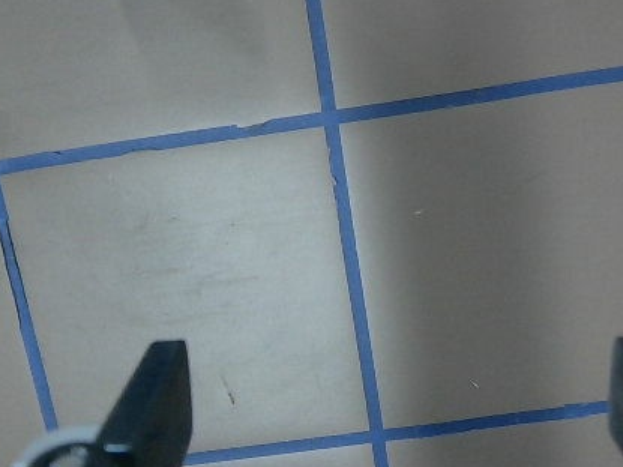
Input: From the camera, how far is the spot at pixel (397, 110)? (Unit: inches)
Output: 18.2 inches
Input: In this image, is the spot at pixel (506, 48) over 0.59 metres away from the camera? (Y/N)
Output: N
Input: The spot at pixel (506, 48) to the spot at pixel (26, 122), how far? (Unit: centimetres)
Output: 32.6 centimetres
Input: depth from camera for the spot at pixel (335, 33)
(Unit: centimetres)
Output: 45.1 centimetres
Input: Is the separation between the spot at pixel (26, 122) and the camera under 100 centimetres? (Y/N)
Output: Y
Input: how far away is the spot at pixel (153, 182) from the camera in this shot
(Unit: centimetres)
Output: 48.8 centimetres
